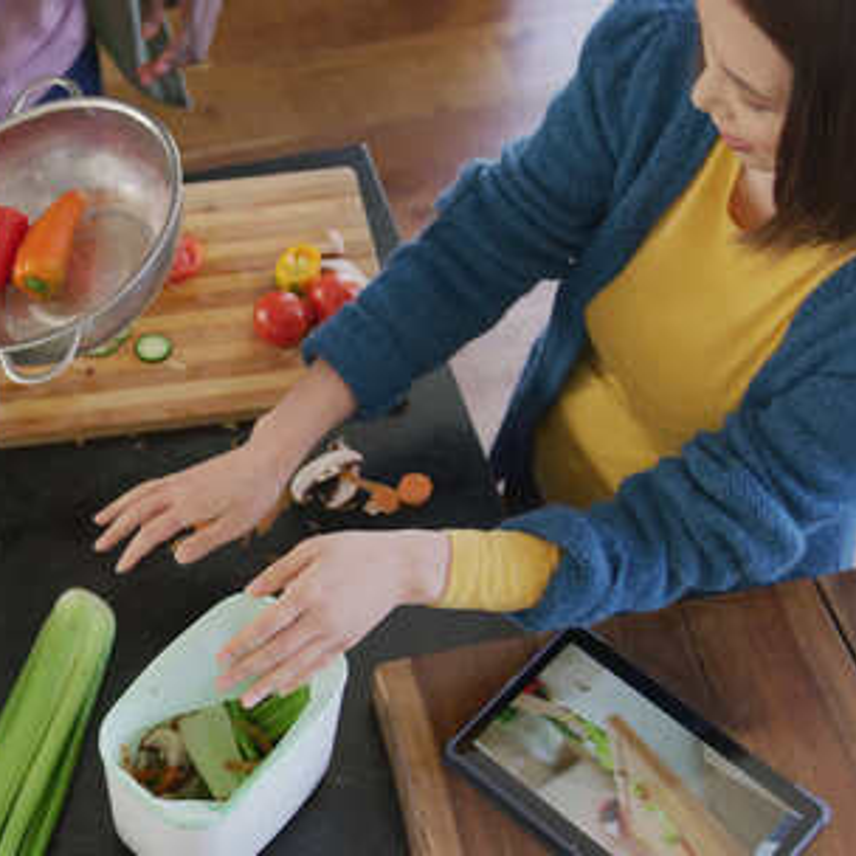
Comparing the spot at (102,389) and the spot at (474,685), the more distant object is the spot at (102,389).
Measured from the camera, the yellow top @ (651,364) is 1.68 metres away.
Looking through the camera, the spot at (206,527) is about 1.65 metres away.
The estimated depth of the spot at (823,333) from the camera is 1.49 metres.
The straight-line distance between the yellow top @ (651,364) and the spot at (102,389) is 0.49 metres.
